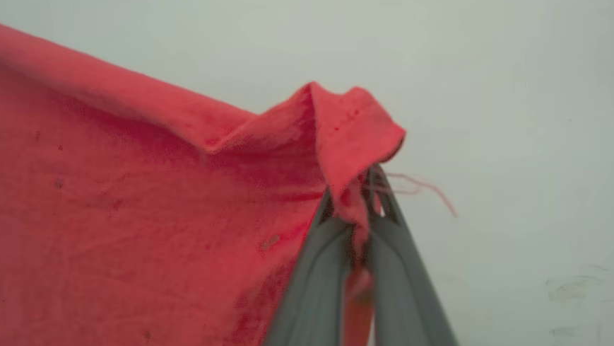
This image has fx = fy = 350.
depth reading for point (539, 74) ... 43 cm.
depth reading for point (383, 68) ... 51 cm.
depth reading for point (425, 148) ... 53 cm.
